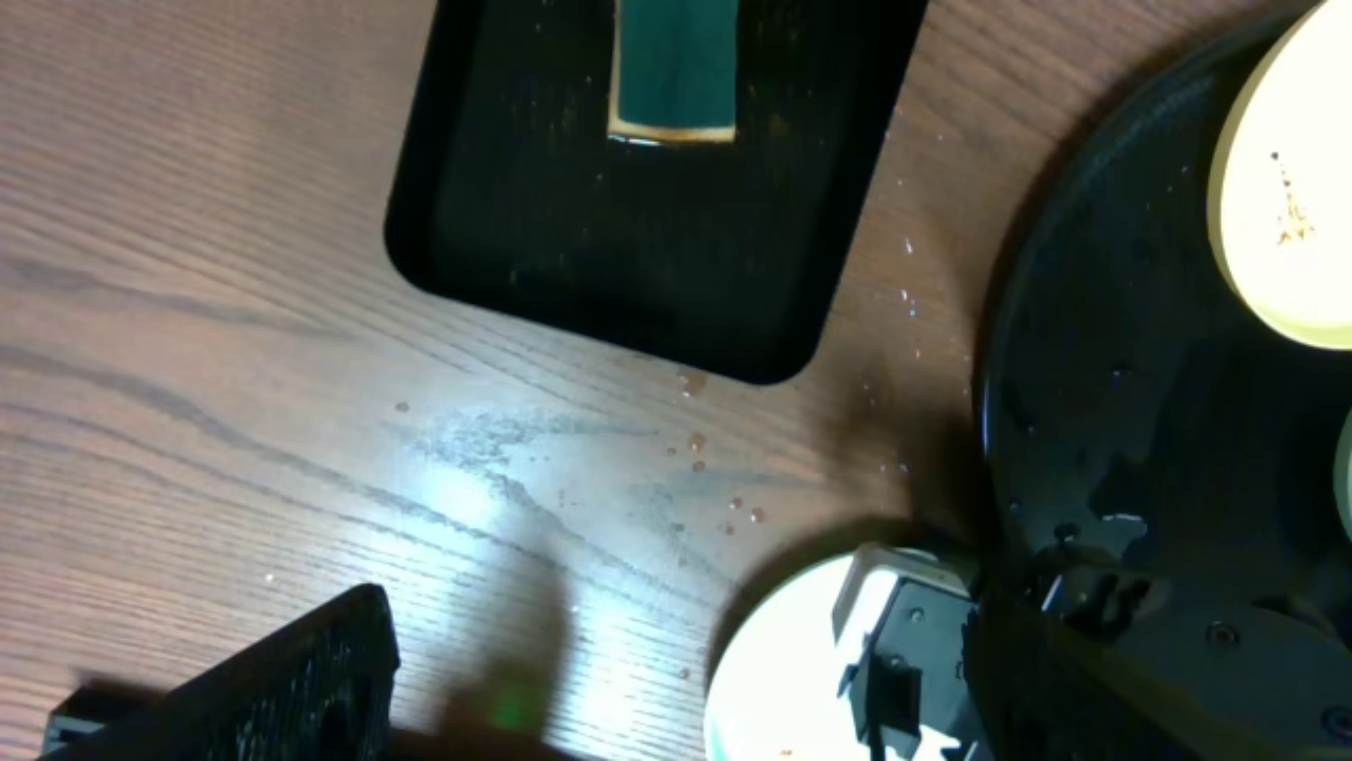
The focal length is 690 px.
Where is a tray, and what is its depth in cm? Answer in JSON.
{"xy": [664, 250], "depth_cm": 32.1}
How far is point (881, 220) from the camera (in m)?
0.331
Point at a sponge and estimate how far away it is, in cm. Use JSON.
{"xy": [672, 70], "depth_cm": 28.2}
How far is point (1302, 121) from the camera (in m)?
0.333
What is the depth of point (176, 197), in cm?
29.5
